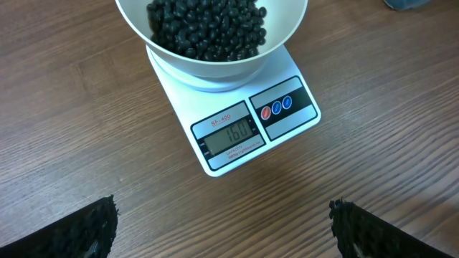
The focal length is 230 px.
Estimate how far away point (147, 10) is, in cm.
23.6
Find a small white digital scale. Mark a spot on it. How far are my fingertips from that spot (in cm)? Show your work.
Where the fingertips would meet: at (228, 211), depth: about 9.5 cm
Small white digital scale: at (238, 121), depth: about 25.7 cm
Ahead = object depth - fingertip depth = 25.7 - 9.5 = 16.2 cm
Right of the fingertips: about 1.0 cm
Down from the fingertips: about -4.3 cm
Straight-line distance = sqrt(ahead^2 + right^2 + down^2) = sqrt(16.2^2 + 1.0^2 + (-4.3)^2) = 16.8 cm
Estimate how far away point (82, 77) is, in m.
0.27
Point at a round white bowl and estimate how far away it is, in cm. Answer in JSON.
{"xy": [285, 10], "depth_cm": 23.4}
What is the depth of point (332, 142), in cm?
28.5
